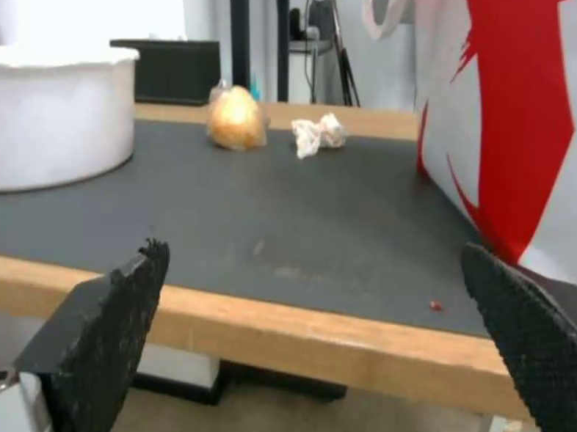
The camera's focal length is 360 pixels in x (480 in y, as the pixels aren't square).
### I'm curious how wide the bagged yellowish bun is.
Somewhere near 7.4 cm.

